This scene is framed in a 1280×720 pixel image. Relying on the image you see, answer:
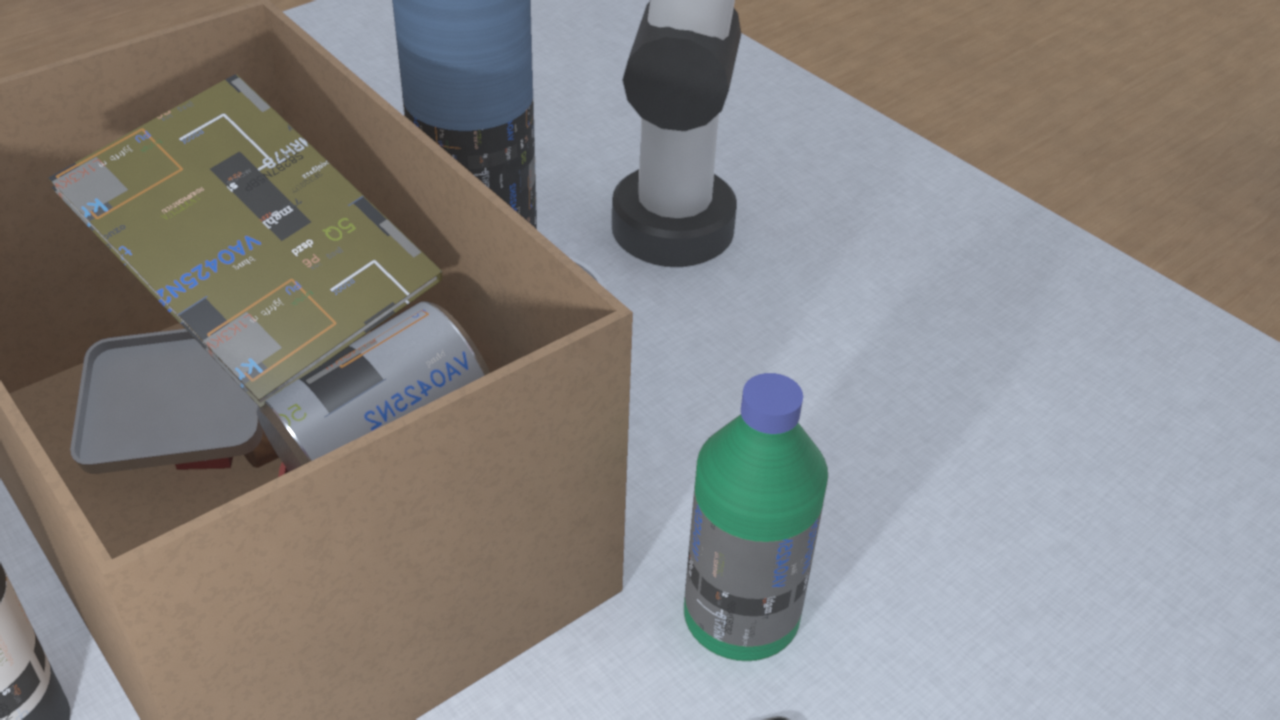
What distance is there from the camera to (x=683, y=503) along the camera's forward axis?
2.716 feet

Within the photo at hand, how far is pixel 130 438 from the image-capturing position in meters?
0.80

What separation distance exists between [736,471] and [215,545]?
0.26 meters

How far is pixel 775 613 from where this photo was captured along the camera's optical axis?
71.6 cm

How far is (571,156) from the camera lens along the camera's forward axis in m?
1.10

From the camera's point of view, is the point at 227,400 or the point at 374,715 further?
the point at 227,400

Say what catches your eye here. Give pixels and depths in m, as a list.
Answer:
- book [246,236]: 0.713 m
- bottle [754,525]: 0.662 m

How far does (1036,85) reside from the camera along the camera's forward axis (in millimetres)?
2450

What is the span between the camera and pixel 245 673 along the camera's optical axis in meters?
0.59

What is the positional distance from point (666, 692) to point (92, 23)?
2233 mm

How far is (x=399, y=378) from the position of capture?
67.9cm

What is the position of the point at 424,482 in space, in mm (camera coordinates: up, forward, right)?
(-56, 598, -99)

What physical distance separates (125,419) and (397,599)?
279mm

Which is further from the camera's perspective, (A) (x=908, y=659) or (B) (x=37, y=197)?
(B) (x=37, y=197)

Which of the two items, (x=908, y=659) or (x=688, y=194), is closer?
(x=908, y=659)

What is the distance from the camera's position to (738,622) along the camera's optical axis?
719mm

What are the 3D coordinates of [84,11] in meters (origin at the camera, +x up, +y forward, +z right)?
(0.677, 2.538, -1.080)

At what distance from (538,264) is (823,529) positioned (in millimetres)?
269
